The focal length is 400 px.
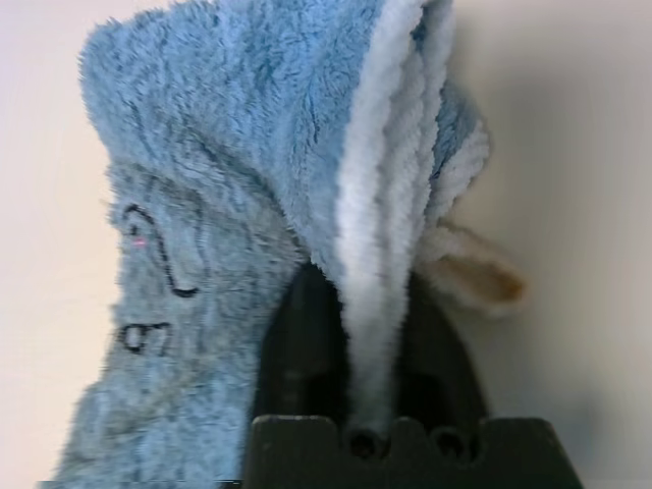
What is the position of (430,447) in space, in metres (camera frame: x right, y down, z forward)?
(0.017, 0.032, 0.063)

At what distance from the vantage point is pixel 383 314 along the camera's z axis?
0.10 metres

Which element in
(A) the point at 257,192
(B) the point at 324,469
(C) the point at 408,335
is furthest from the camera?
(A) the point at 257,192

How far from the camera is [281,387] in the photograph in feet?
0.26

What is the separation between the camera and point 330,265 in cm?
10.3

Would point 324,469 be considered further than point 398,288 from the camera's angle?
No

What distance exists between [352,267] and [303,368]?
1.09 inches

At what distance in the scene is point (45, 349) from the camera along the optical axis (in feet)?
0.56

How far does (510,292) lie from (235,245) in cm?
9.4

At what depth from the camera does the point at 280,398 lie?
0.253 feet

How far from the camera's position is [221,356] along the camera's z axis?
135 millimetres

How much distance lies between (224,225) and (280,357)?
2.55 inches

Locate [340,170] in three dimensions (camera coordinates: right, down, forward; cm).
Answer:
(0.5, -1.8, 9.8)

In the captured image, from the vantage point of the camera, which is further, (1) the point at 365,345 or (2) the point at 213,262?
(2) the point at 213,262

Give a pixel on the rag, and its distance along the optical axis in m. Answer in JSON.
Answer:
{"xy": [254, 194], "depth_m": 0.133}

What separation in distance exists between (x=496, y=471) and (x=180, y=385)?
10.9 cm

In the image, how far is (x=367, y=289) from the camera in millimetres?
97

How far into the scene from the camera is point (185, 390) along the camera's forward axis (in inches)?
5.40
